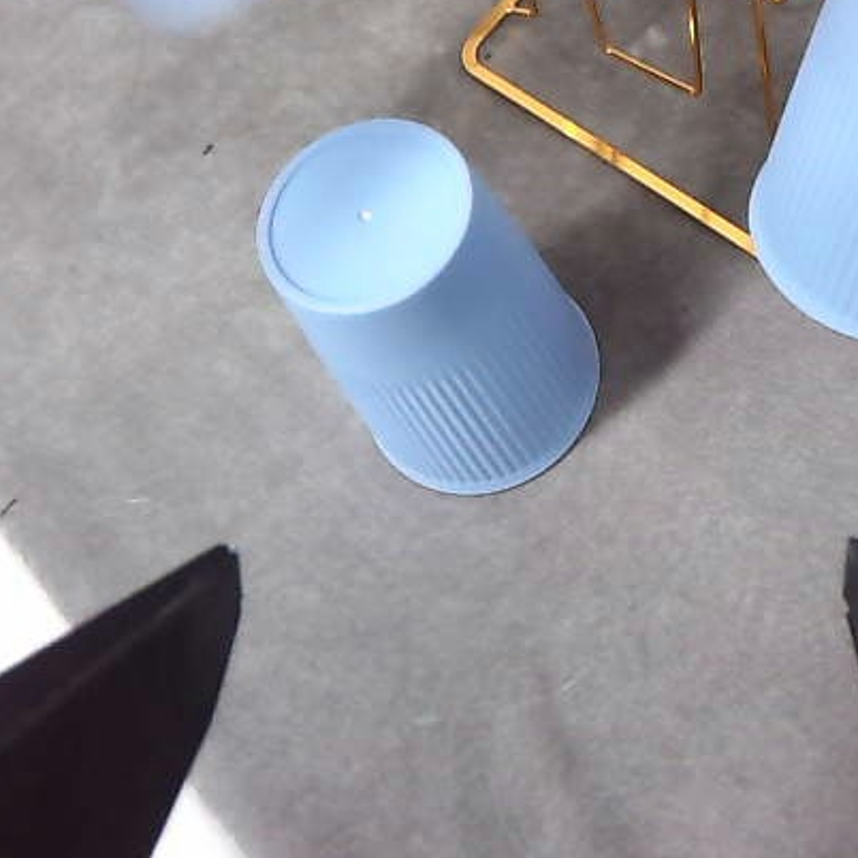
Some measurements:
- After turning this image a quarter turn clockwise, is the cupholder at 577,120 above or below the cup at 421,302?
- Below
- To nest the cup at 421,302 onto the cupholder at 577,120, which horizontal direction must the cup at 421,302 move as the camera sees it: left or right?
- Right
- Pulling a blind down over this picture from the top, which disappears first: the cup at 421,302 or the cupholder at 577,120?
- The cupholder
